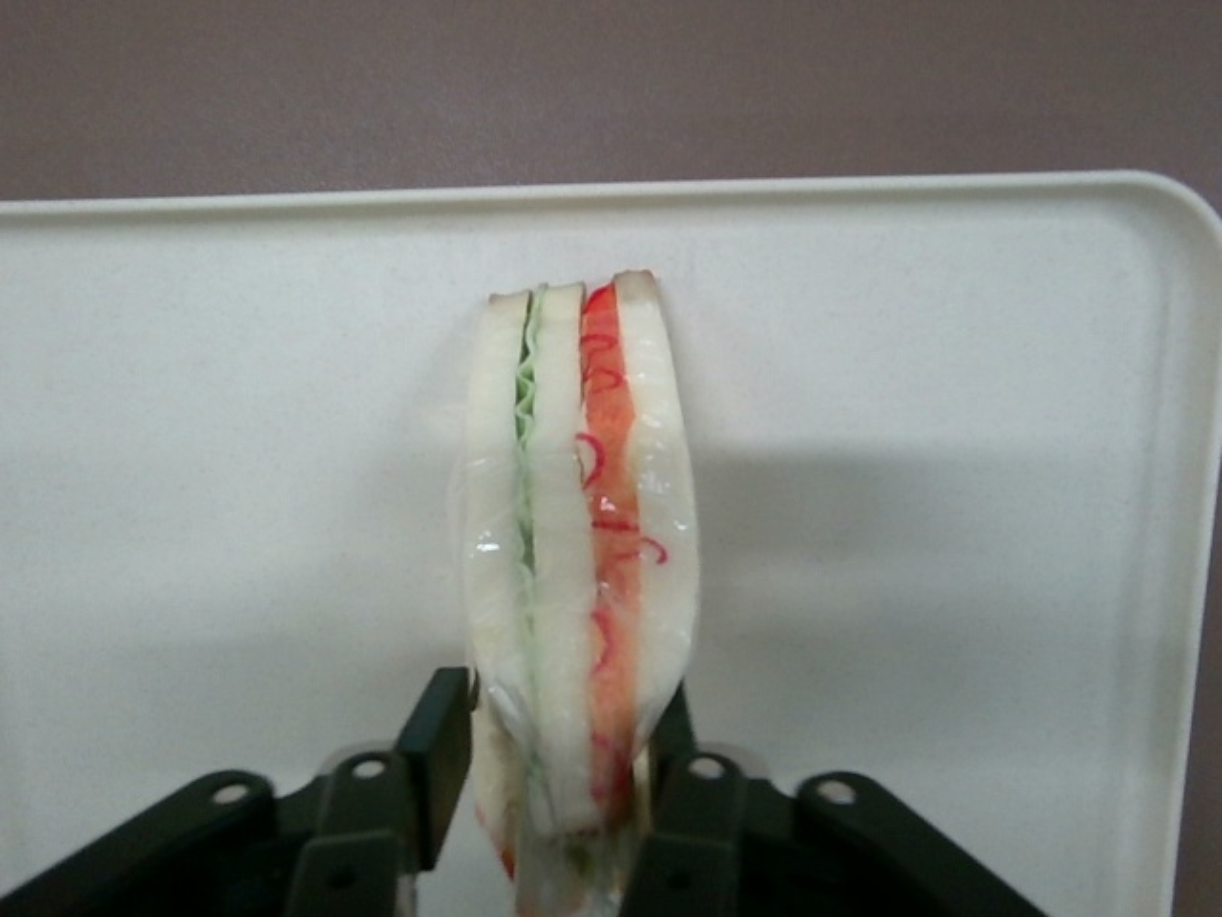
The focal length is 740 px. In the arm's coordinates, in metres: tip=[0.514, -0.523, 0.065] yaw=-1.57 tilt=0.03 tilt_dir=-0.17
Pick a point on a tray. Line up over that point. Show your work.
Tray: pixel (230, 478)
Going straight down, the gripper lands at: (561, 705)
Error right in the image: about -0.099 m
Error up in the image: about 0.043 m
Image right, in the arm's axes = (cos(yaw), sin(yaw)) = (cos(-1.57), sin(-1.57)) = (0.001, -1.000)
Image up, in the arm's axes = (-sin(yaw), cos(yaw)) = (1.000, 0.001)
Move = error right * image right + error up * image up = -0.099 * (0.001, -1.000) + 0.043 * (1.000, 0.001) = (0.043, 0.099) m
New position = tip + move = (0.514, -0.523) + (0.043, 0.099) = (0.557, -0.424) m
Distance to move = sqrt(0.043^2 + 0.099^2) = 0.108 m
Lined up before the move (within 0.02 m)? 0.108 >= 0.02, so no
